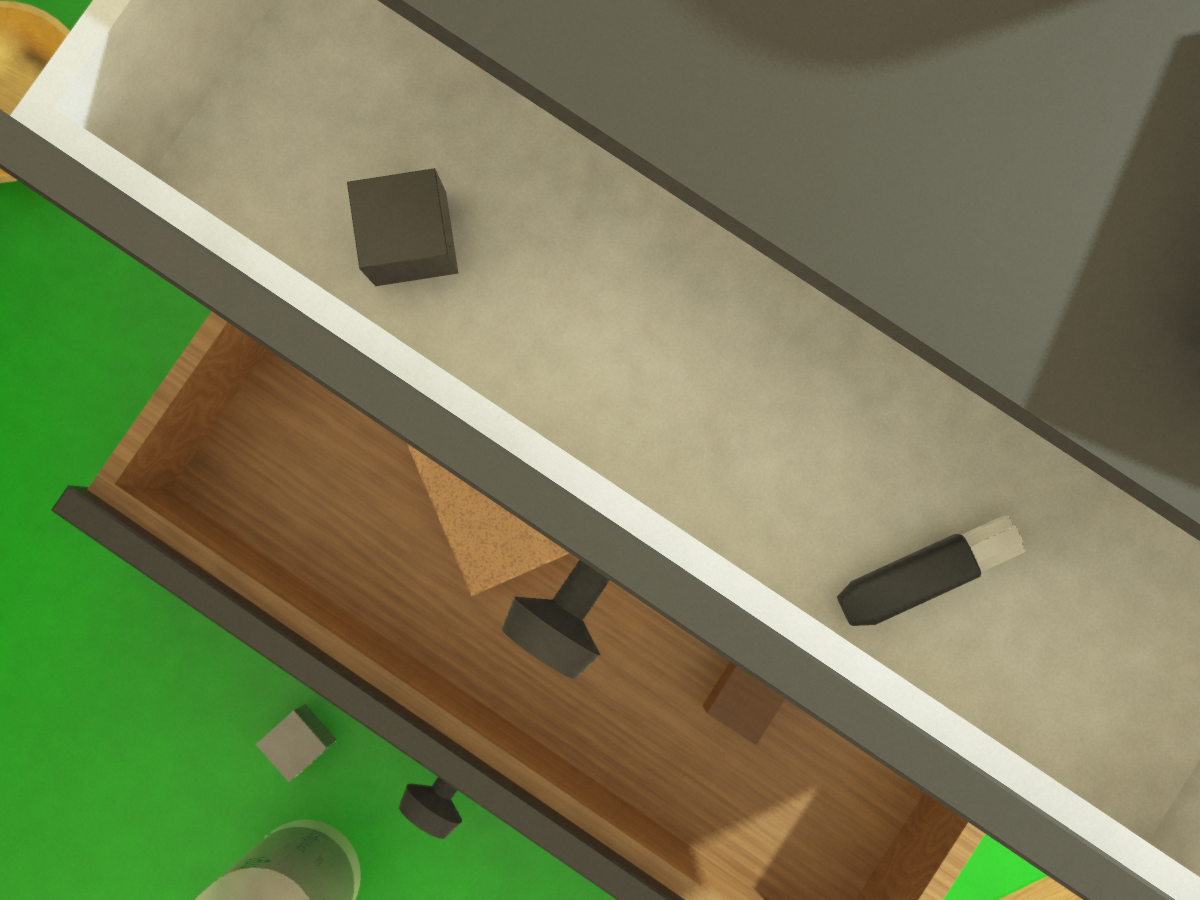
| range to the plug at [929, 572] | 365 mm |
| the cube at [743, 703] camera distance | 544 mm |
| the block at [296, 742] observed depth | 562 mm |
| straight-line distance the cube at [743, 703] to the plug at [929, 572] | 196 mm |
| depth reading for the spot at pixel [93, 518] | 495 mm |
